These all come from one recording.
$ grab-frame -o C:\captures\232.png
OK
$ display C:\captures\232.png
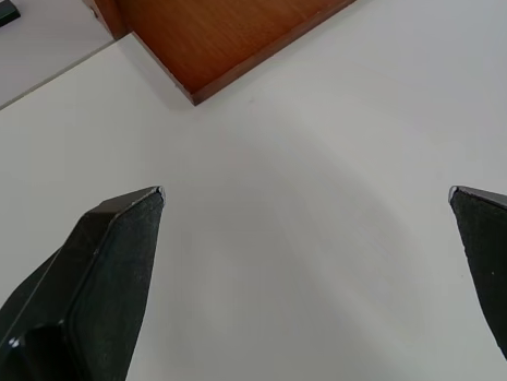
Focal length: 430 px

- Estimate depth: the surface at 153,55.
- 9.0 inches.
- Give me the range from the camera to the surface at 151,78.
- 9.1 inches.
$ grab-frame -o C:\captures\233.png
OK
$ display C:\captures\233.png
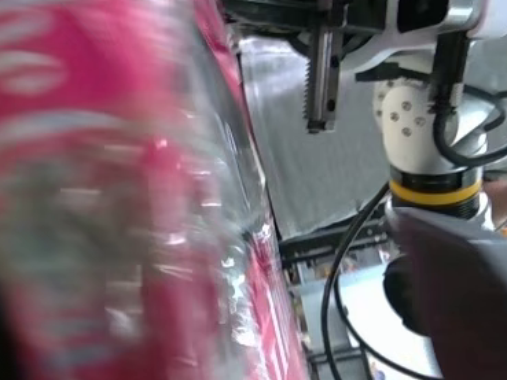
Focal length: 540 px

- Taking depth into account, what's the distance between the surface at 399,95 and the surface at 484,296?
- 12.3 inches.
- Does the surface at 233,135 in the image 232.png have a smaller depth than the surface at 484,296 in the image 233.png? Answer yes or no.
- No.
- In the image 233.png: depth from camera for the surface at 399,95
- 14.8 inches.
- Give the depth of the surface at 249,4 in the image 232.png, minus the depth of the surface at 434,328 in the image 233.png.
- 5.4 inches.
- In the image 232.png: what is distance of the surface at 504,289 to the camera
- 3.1 inches.
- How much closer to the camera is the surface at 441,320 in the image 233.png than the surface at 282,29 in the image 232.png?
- 5.1 inches.
